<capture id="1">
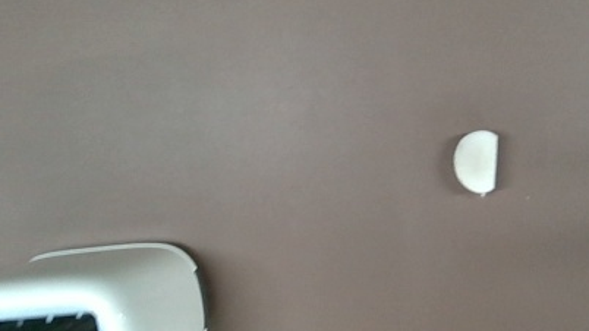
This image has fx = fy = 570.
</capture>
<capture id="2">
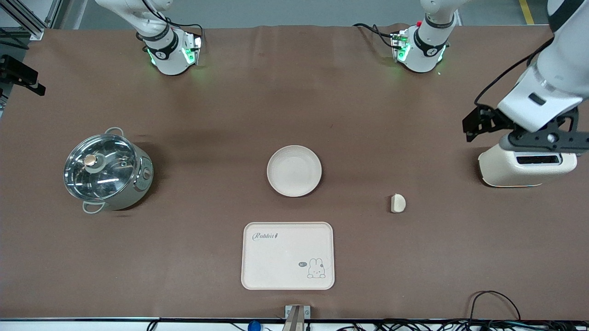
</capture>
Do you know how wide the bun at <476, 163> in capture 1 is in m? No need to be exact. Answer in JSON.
{"result_m": 0.05}
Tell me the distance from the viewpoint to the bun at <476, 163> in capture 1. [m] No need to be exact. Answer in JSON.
{"result_m": 0.59}
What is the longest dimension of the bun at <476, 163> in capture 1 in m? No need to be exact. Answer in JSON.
{"result_m": 0.07}
